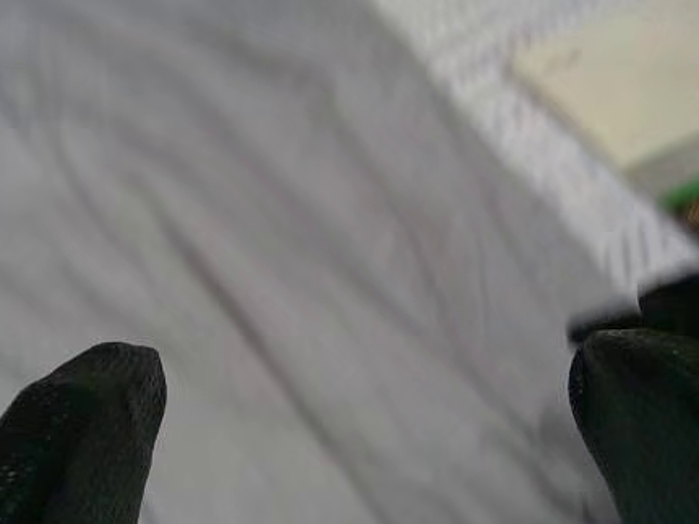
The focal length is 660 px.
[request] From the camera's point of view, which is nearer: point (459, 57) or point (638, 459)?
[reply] point (638, 459)
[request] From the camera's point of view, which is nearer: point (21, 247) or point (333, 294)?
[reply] point (333, 294)
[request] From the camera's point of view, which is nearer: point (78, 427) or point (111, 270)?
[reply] point (78, 427)
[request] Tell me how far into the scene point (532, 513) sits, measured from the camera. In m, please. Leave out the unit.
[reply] 0.355
